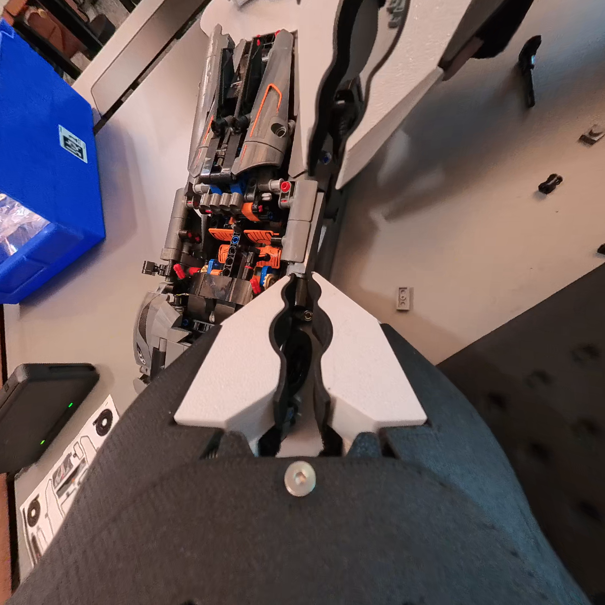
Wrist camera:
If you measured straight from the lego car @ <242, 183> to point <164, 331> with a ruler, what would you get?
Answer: 0.107 m
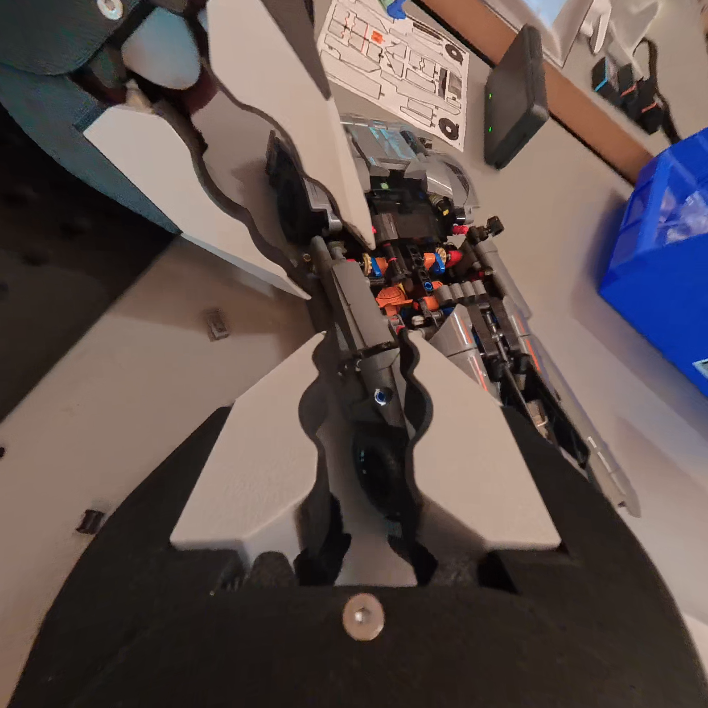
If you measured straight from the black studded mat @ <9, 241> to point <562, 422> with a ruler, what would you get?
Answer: 0.254 m
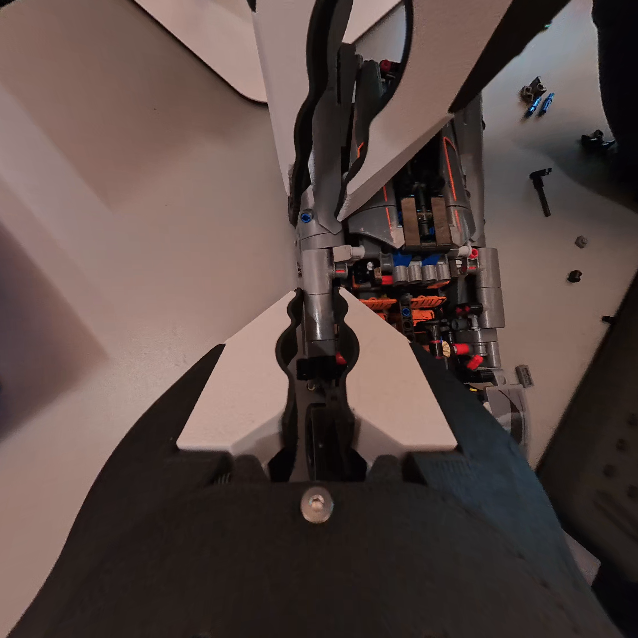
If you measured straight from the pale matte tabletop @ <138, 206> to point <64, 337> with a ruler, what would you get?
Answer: 0.094 m
